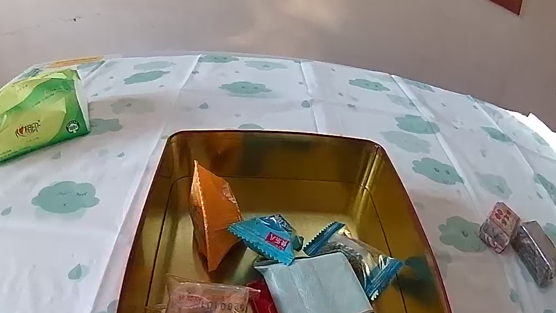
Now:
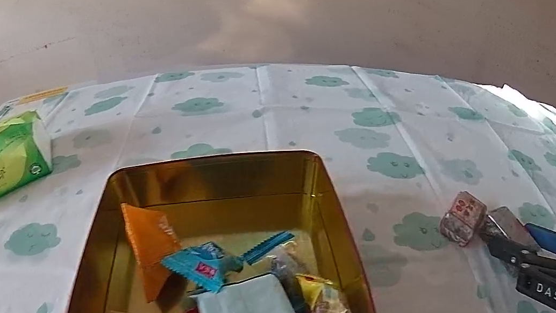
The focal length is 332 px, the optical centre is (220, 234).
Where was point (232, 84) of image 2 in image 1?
[278, 74]
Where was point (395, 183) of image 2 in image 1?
[438, 187]
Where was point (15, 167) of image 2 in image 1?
[51, 121]
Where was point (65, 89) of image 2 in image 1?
[100, 58]
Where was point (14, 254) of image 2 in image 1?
[43, 210]
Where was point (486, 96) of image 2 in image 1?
[513, 122]
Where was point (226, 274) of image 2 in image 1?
[293, 249]
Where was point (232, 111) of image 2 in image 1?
[279, 99]
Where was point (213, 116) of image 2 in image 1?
[260, 100]
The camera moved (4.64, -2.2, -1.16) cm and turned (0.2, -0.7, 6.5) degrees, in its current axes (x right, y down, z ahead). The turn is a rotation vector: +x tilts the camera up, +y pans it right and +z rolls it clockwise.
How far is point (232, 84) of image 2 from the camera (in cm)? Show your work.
In image 1: (278, 74)
Lens distortion: too large to triangulate
Depth ≈ 45.9 cm
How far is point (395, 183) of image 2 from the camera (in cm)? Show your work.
In image 1: (438, 187)
Lens distortion: too large to triangulate
Depth ≈ 29.4 cm
